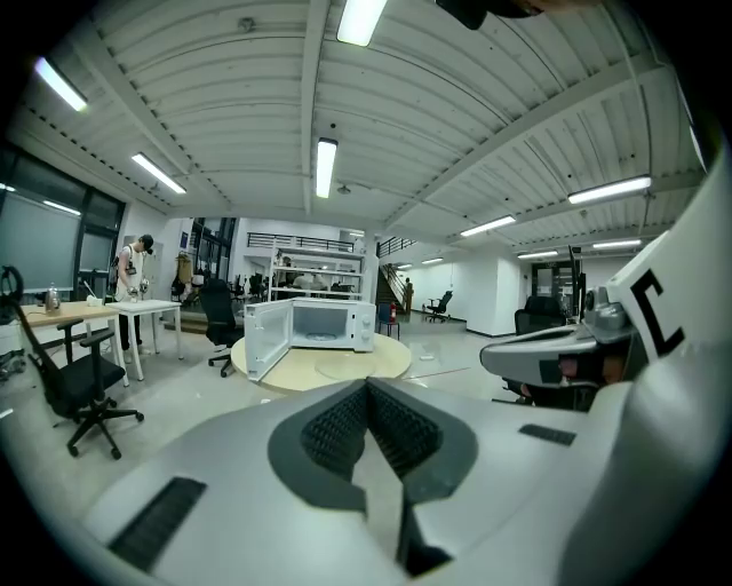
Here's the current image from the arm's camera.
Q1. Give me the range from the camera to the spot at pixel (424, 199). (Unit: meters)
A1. 2.750 m

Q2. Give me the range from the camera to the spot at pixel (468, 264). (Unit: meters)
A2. 4.838 m

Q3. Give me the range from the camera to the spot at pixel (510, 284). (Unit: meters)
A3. 4.184 m

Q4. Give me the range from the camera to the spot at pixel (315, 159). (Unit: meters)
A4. 1.980 m

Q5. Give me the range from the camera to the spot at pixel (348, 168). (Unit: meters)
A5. 2.317 m

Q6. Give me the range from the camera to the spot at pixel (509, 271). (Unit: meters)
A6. 4.172 m

